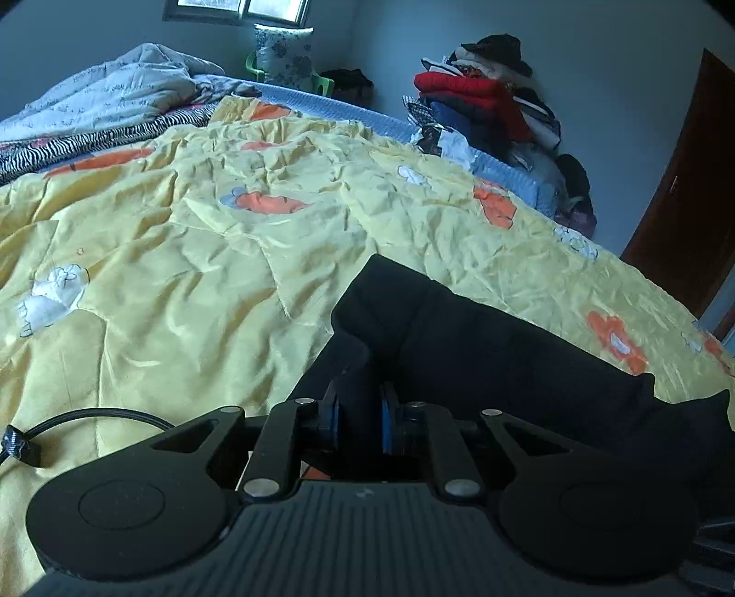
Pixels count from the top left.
**Question:** Locate a yellow flowered quilt with one point.
**Answer:** [161, 276]

**Question:** I'd like the distance from the camera to the point at [510, 99]. A rough figure will do. Tell me briefly.
**Answer:** Depth: 1.34 m.

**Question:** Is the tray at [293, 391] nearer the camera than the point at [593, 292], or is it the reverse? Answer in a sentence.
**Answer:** I can't spot any tray.

